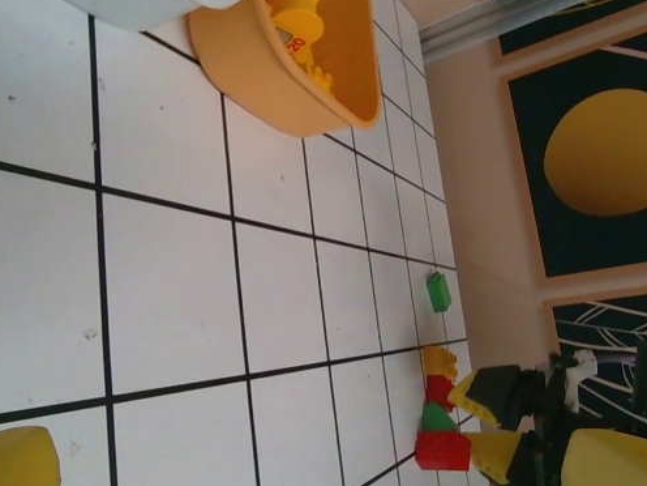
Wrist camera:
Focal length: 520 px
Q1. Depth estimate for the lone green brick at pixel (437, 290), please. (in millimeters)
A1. About 629 mm.

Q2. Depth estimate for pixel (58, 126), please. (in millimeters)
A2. About 233 mm.

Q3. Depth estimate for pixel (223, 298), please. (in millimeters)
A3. About 306 mm.

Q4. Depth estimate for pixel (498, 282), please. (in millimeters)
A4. About 772 mm.

